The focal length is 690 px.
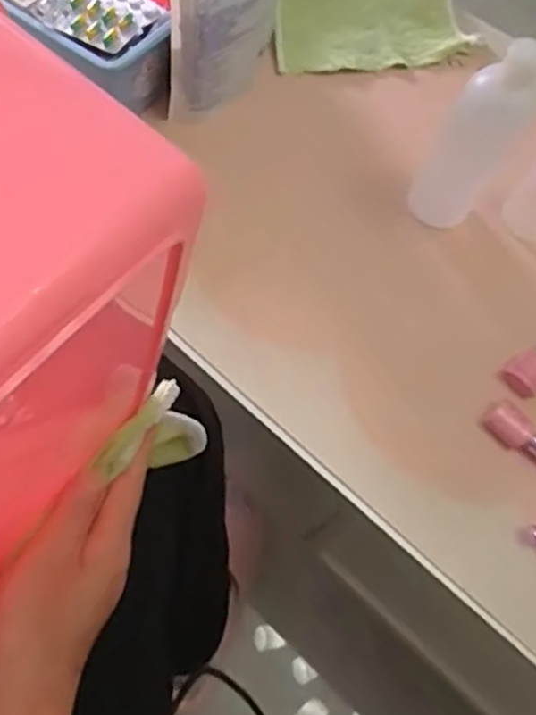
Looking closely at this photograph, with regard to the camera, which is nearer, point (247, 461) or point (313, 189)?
point (313, 189)

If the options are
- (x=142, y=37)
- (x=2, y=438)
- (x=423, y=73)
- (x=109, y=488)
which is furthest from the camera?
(x=423, y=73)

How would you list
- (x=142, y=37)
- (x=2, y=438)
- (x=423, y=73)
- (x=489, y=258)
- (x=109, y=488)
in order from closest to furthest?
(x=2, y=438) < (x=109, y=488) < (x=142, y=37) < (x=489, y=258) < (x=423, y=73)

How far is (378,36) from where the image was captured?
824mm

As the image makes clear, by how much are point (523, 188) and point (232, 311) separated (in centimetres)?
31.1

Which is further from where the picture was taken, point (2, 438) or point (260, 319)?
point (260, 319)

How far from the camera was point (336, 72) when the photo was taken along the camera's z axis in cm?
79.9

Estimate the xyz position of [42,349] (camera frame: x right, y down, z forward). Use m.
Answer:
(-0.063, -0.002, 0.189)

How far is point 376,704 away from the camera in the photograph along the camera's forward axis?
0.901 metres

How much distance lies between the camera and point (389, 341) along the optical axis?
696 millimetres

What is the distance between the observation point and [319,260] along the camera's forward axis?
71.6 centimetres

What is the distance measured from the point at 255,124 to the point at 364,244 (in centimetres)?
17.6

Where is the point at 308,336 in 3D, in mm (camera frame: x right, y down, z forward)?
(39, -23, 695)

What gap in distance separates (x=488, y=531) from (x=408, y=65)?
20.98 inches

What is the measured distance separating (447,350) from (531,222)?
0.528 ft

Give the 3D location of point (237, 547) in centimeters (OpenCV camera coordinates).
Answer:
(-4.0, 22.5, 87.4)

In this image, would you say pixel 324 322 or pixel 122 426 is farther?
pixel 324 322

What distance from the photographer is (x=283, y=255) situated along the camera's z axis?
712mm

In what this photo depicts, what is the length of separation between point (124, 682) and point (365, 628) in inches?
21.55

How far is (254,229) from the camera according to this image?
71.8 cm

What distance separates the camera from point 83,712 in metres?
0.429

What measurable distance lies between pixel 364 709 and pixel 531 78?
72.8 cm

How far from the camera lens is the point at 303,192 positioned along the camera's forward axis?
0.731m
